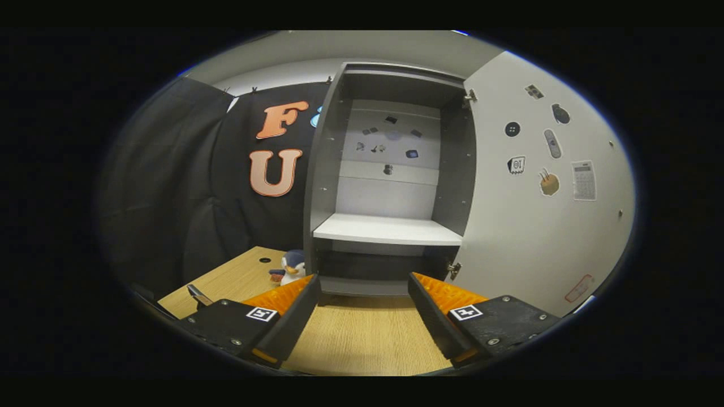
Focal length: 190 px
Question: Can you estimate how far the point at (335, 110) is from the point at (314, 217)?
[1] 123.1 in
[2] 60.0 in
[3] 14.3 in
[4] 29.3 in
Answer: 3

Question: How far apart are the point at (405, 157) and the point at (253, 149) in real space, point to point?
[1] 74.9 in
[2] 36.7 in
Answer: 2

Question: Tell me if the point at (258, 304) is farther away than the point at (419, 100).
[1] Yes
[2] No
Answer: 2

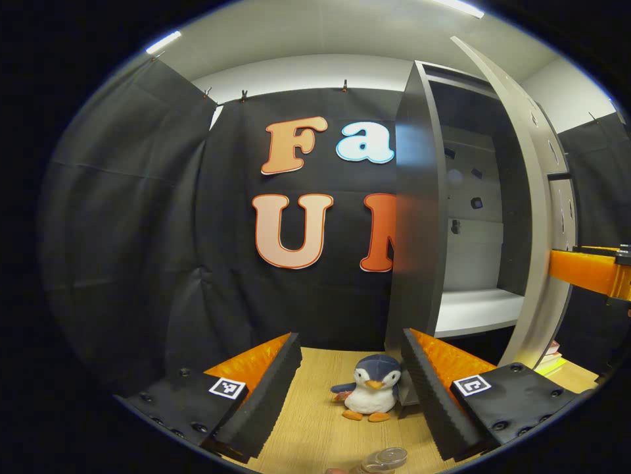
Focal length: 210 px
Question: Can you estimate how far the point at (480, 105) is from the point at (441, 324)?
[1] 17.7 in
[2] 25.0 in
Answer: 2

Question: How far apart are the point at (257, 361) and the point at (275, 282) in real space, point to point?
[1] 41.5 in
[2] 27.2 in
[3] 96.5 in
[4] 63.3 in
Answer: 2

Question: Tell me if the point at (422, 318) is farther away than the point at (257, 361).
[1] No
[2] Yes
Answer: 2

